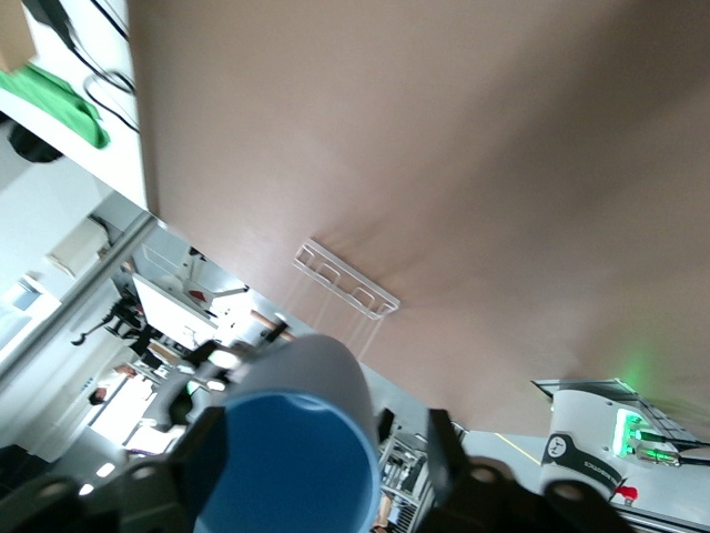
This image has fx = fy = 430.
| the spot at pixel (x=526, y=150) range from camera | 17.5 inches. |
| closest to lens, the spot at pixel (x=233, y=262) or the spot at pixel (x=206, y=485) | The spot at pixel (x=206, y=485). |
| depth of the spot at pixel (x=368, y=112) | 20.1 inches. |
